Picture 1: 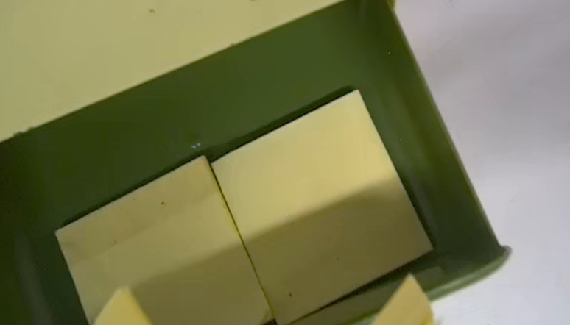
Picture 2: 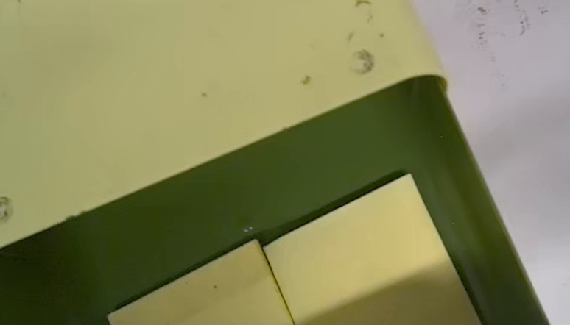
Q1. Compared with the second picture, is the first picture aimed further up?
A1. No.

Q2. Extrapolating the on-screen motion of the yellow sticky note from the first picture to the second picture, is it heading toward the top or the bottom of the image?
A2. The bottom.

